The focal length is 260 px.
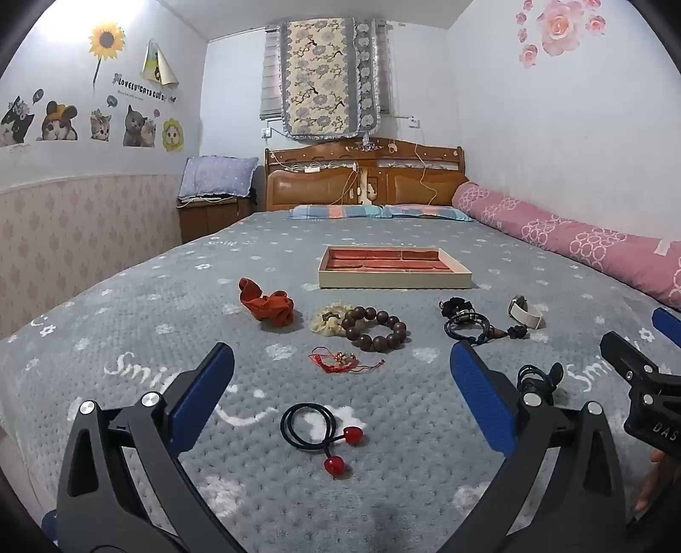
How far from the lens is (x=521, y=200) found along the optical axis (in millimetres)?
1321

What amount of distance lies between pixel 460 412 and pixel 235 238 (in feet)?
3.497

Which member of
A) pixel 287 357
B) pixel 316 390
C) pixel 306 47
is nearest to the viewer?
pixel 316 390

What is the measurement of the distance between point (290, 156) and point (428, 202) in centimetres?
126.7

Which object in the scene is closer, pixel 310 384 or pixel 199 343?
pixel 310 384

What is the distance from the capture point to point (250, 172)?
202.0 centimetres

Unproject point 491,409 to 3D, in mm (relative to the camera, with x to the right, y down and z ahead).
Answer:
(51, 46, 69)

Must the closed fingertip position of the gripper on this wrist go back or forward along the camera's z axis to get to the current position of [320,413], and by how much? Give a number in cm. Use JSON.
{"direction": "forward", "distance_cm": 8.9}

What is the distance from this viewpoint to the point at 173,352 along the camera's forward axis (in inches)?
11.16

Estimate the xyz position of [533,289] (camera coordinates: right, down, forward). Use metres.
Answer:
(0.451, 0.043, 0.497)

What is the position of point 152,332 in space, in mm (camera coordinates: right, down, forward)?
(-291, 95, 323)

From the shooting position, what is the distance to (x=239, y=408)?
214 mm

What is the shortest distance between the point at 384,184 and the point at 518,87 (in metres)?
1.371

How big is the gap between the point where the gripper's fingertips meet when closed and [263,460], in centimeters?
13.4

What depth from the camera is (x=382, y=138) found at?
210.1 centimetres

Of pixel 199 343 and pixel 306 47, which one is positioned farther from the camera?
pixel 306 47

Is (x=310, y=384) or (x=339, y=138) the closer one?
(x=310, y=384)

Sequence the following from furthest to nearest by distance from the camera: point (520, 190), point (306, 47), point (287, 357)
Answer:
point (306, 47)
point (520, 190)
point (287, 357)

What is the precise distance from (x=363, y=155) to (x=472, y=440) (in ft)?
7.499

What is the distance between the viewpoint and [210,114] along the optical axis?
2046 mm

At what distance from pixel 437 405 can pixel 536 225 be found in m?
1.210

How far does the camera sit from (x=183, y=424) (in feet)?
0.201

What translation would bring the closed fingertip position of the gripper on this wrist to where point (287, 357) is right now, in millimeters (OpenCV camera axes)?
(-66, 73, 184)

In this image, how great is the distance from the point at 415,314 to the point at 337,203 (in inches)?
70.47

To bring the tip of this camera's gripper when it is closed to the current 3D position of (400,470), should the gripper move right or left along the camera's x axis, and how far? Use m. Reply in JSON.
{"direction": "right", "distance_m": 0.046}

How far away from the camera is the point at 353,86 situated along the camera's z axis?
192.3 cm

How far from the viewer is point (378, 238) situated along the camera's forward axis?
1081 mm
